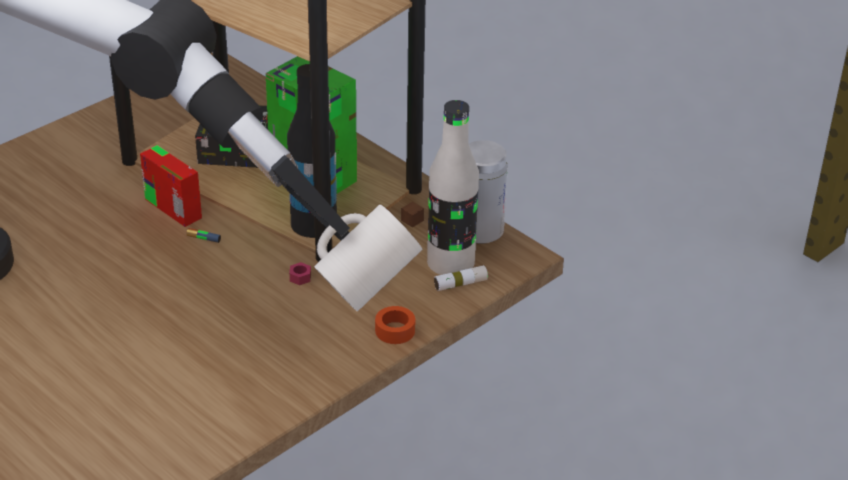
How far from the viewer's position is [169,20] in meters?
1.648

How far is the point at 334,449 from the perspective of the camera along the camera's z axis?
2.880 m

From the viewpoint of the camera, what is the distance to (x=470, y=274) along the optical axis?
1889 millimetres

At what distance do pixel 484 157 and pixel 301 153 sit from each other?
0.226 meters

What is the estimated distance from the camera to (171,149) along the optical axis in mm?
2112

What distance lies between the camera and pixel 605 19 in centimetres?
419.4

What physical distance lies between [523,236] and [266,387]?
1.387 feet

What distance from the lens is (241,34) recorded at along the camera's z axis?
13.430 ft

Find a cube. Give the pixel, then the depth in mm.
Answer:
(412, 214), 1978 mm

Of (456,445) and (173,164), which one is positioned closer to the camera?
(173,164)

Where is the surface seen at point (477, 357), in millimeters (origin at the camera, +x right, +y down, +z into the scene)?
(108, 237, 3092)

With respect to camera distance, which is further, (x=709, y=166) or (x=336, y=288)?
(x=709, y=166)

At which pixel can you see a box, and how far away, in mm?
(171, 185), 1958 mm

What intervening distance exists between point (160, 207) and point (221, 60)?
0.268m

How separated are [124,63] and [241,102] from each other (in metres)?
0.136

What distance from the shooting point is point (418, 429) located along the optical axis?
9.600ft

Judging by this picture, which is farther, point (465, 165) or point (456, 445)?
point (456, 445)

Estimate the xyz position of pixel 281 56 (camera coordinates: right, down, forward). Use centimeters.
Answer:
(-37.2, -47.9, 400.7)

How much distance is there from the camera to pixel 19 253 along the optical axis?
76.09 inches
